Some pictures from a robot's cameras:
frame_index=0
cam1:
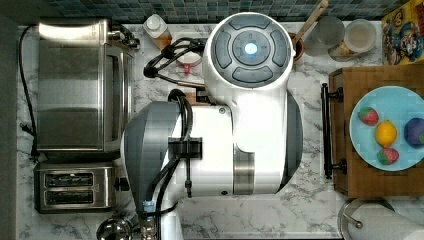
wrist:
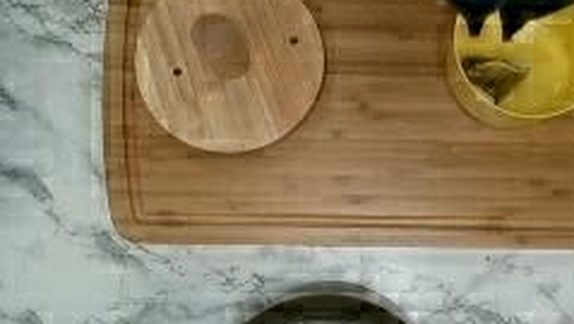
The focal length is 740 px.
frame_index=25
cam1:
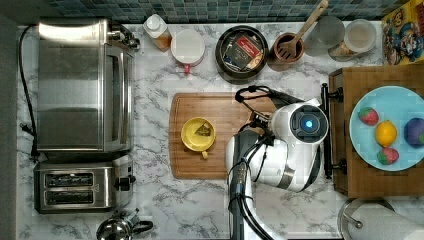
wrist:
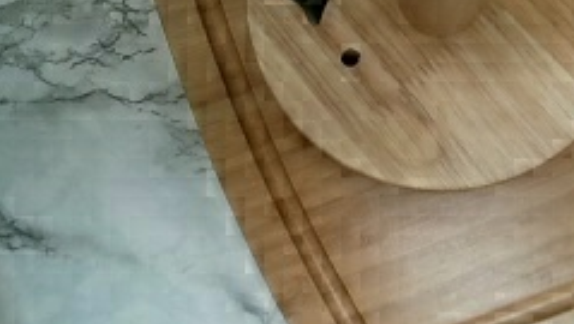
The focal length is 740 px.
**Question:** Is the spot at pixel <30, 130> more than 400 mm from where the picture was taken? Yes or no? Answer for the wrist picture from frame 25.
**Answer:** no

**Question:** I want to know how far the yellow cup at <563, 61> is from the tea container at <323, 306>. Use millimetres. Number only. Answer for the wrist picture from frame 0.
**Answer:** 273

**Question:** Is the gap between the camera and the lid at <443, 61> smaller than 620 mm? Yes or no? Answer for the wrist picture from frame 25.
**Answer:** yes

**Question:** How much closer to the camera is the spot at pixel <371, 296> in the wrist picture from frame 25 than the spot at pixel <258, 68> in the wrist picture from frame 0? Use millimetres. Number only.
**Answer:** 283

